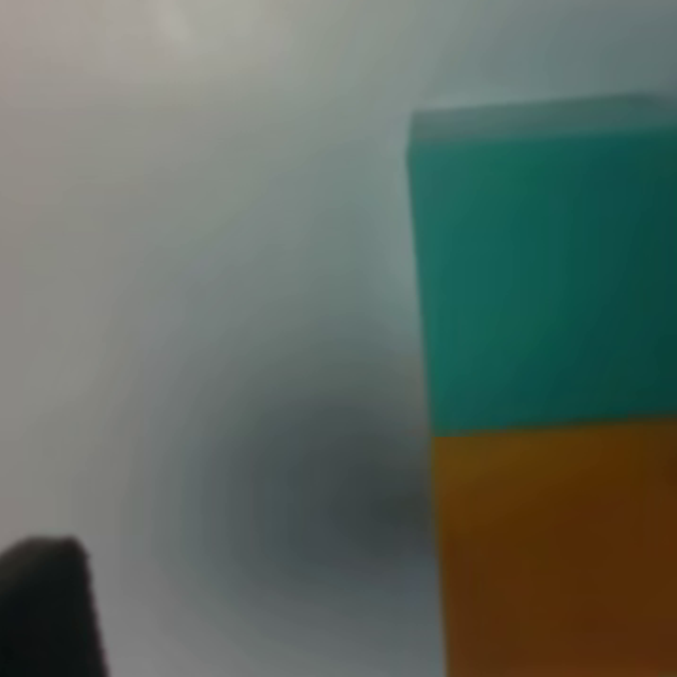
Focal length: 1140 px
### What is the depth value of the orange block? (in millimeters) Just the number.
165

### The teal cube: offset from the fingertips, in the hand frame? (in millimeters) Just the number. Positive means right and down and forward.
[+4, -25, +46]

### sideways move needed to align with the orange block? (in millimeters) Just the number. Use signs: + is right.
+7

